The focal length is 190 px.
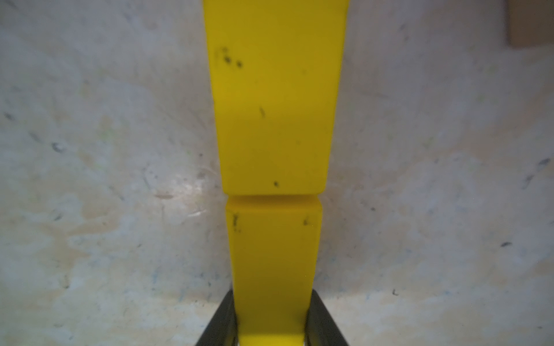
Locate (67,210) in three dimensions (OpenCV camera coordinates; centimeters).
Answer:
(-7.4, 1.1, 6.9)

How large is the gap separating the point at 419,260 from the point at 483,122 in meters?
0.056

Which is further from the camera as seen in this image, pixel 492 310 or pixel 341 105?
pixel 492 310

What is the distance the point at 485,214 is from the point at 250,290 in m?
0.096

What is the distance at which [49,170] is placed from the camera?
63 millimetres

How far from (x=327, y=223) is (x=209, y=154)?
5.0cm

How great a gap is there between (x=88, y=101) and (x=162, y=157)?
0.023 m

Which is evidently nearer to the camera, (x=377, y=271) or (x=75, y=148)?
(x=75, y=148)

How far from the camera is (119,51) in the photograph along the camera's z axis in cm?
5.0

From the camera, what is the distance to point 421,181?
0.229ft

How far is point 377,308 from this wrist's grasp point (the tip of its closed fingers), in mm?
54

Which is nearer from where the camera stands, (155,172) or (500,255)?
(155,172)

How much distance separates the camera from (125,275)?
0.083 meters

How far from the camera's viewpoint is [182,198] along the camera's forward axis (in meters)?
0.069

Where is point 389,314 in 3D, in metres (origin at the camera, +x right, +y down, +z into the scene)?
(0.062, 0.067, 0.103)

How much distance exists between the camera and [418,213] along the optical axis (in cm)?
7.6

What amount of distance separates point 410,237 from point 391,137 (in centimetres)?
4.4

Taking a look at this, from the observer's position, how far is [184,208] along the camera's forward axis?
7.1cm

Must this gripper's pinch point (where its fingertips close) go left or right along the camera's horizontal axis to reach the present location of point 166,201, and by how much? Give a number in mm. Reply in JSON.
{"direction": "left", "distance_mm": 39}

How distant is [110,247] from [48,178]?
0.099 ft

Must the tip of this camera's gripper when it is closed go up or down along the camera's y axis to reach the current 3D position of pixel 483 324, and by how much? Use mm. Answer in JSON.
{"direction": "down", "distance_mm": 26}

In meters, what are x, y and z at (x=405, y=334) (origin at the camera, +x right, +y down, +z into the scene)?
(0.076, 0.083, 0.111)

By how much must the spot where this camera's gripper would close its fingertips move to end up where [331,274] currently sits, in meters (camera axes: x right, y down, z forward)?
(0.025, -0.010, -0.007)

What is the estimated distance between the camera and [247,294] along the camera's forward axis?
0.220ft

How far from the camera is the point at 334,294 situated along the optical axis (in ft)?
0.308
